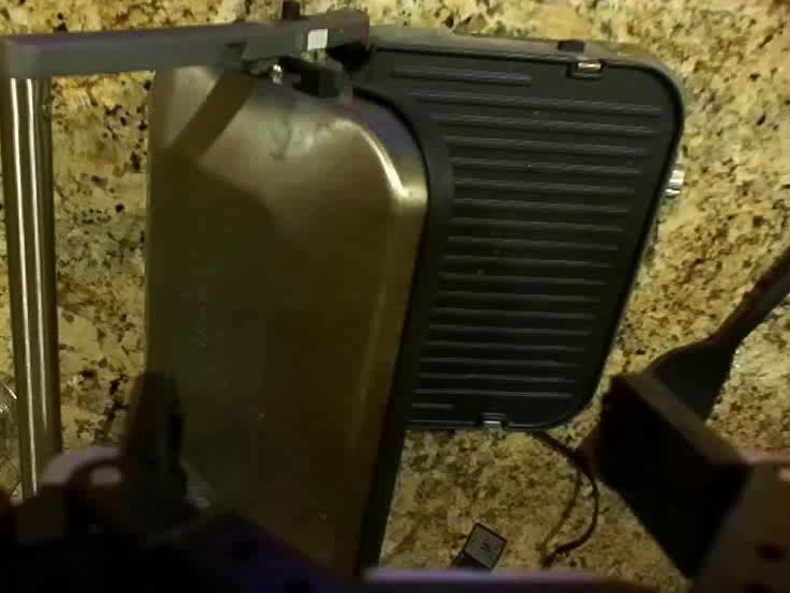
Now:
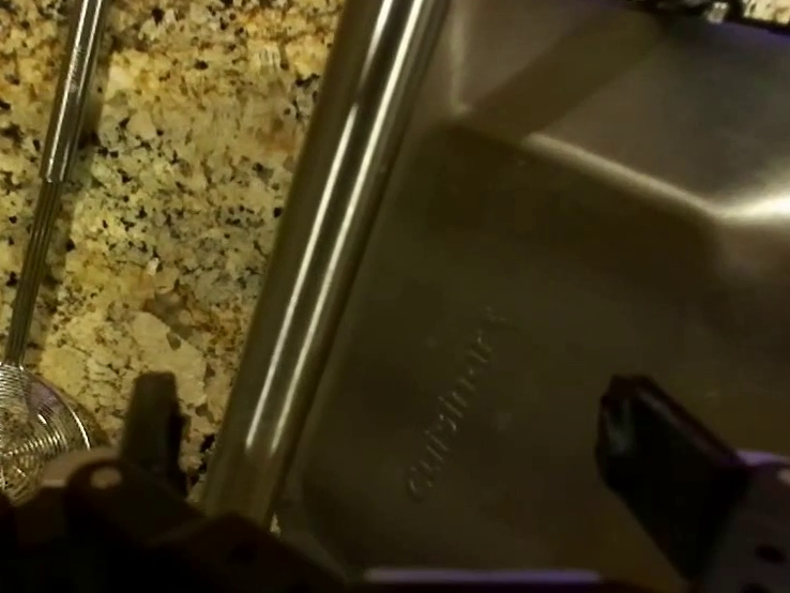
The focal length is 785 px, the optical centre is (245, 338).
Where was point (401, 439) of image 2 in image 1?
[187, 358]
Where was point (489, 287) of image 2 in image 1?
[203, 255]
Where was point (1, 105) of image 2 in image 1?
out of view
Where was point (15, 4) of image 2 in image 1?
out of view
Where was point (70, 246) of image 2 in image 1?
out of view
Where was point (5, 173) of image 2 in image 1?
out of view
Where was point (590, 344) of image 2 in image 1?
[250, 282]
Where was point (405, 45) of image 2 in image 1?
[34, 177]
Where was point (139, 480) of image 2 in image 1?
on the gripper
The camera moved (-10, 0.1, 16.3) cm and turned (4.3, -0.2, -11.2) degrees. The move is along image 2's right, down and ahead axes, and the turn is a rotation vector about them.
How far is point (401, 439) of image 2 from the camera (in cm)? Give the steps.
Match in image 1: (187, 358)
Lens distortion: small
With the camera's turn undone = (187, 358) rotated by (-4.3, 0.2, 11.2) degrees = (181, 405)
Parallax in x = 181 - 401 = -220 px
Pixels from centre = 181 - 245 = -64 px
Depth = (focal length * move right - pixels from centre * move ahead) / parallax = (785 * (-10) - (-64) * 16.3) / (-220) = (-7850 - (-1043.2)) / (-220) = -6806.8 / (-220) = 30.9 cm
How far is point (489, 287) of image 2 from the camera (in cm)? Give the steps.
Match in image 1: (203, 255)
Lens distortion: small
With the camera's turn undone = (203, 255) rotated by (-4.3, 0.2, 11.2) degrees = (217, 308)
Parallax in x = 217 - 489 = -272 px
Pixels from centre = 217 - 245 = -28 px
Depth = (focal length * move right - pixels from centre * move ahead) / parallax = (785 * (-10) - (-28) * 16.3) / (-272) = (-7850 - (-456.4)) / (-272) = -7393.6 / (-272) = 27.2 cm
